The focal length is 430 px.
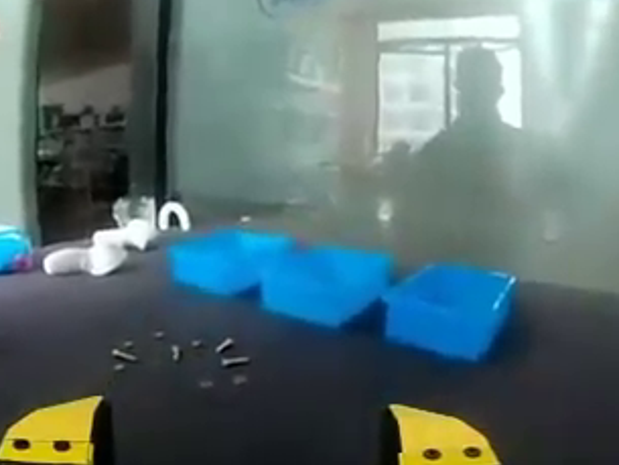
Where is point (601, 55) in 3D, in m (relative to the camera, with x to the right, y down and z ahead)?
(0.469, -0.261, 0.519)

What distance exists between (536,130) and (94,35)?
54.72 inches

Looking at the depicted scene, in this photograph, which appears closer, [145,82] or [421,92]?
[421,92]

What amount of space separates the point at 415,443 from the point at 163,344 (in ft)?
1.22

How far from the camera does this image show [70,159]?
149.0 cm

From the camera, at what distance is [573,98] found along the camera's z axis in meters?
0.56

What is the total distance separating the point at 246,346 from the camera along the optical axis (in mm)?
423

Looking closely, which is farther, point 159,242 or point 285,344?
point 159,242

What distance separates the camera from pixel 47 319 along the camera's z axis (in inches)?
16.73

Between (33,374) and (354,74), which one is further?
(354,74)

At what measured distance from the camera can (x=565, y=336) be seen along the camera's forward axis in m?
0.44

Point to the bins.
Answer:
(333,283)

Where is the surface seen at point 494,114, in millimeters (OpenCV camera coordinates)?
(304, -184, 637)

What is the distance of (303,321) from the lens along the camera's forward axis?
491 millimetres

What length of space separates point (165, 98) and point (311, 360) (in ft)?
2.75

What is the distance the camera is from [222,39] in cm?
89.9

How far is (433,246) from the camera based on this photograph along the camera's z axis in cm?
73.3

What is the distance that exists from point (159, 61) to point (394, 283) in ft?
2.54
